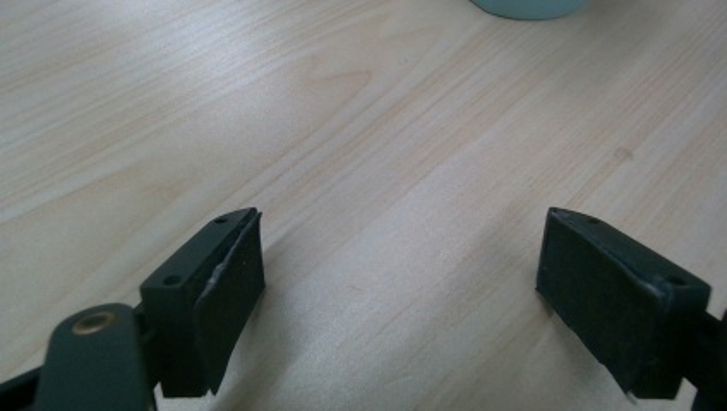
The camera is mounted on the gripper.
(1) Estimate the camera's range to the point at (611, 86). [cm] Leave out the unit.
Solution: 14.3
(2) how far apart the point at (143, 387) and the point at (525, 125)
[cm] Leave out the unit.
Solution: 13.4
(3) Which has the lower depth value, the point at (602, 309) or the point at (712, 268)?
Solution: point at (602, 309)
